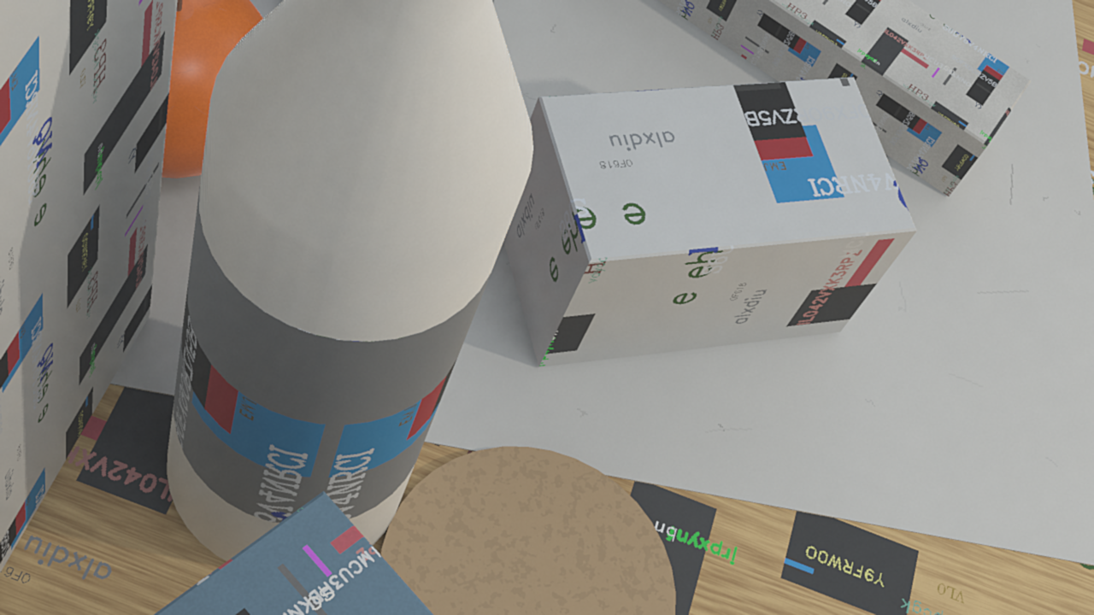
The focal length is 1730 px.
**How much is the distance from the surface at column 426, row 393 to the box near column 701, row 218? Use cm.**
13.9 centimetres or so.

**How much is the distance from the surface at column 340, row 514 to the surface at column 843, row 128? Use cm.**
29.1 centimetres or so.

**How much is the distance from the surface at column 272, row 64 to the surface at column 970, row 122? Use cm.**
36.1 centimetres or so.

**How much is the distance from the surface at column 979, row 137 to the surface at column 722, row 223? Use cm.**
14.7 centimetres or so.

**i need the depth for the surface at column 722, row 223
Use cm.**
Roughly 56.2 centimetres from the viewpoint.

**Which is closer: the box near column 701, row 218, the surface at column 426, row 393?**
The nearer one is the surface at column 426, row 393.

